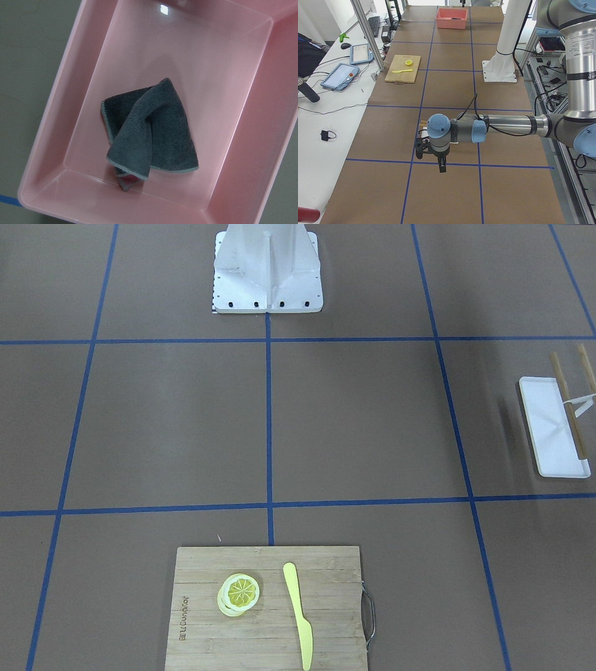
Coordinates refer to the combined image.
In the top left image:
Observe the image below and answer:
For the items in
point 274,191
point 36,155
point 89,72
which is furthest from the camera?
point 274,191

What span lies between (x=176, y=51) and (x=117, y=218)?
9.10 inches

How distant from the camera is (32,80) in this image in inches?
12.57

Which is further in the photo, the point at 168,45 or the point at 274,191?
the point at 274,191

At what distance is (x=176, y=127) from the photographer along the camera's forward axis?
288 millimetres

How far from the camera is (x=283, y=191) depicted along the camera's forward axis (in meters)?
0.34

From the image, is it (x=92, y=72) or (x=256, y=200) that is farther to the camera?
(x=92, y=72)

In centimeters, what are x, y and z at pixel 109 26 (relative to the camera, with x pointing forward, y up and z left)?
(31.8, 12.0, 5.6)

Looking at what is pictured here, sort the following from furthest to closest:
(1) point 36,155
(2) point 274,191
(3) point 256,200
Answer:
(2) point 274,191 → (3) point 256,200 → (1) point 36,155

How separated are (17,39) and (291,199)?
46.8 centimetres

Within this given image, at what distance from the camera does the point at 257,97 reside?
311 millimetres

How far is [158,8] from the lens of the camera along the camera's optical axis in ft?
1.05

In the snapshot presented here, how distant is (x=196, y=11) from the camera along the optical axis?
0.32 meters

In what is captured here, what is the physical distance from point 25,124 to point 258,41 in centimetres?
35.6

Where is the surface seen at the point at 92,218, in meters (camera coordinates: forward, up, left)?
(0.242, -0.114, 0.060)

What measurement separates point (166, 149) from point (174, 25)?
175 millimetres

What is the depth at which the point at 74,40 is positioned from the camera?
0.22 m

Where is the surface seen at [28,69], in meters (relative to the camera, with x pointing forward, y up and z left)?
(0.318, 0.060, 0.170)

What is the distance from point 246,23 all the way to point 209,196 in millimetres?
260

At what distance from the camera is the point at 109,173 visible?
0.33 meters

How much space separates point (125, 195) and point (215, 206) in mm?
129

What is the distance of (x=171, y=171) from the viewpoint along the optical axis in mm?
308
